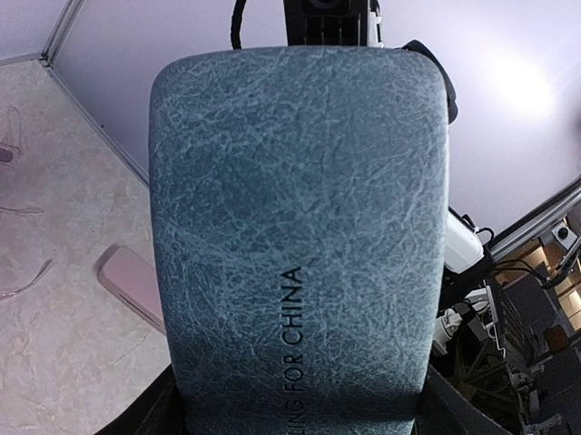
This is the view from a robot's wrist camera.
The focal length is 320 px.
Seen from the camera, the point at (x=259, y=197) lies at a depth of 0.06 m.
The distance from the point at (x=191, y=43) to the point at (x=130, y=159) is 0.29 m.
How much farther the point at (x=506, y=389) is than the point at (x=191, y=43) from the camera: 1.85 m.
The camera sees the point at (x=100, y=235) at a depth of 0.45 m.
Depth comparison of the point at (x=130, y=159) and the point at (x=359, y=256): the farther is the point at (x=130, y=159).
From the lens, the point at (x=166, y=207) is about 0.06 m away.
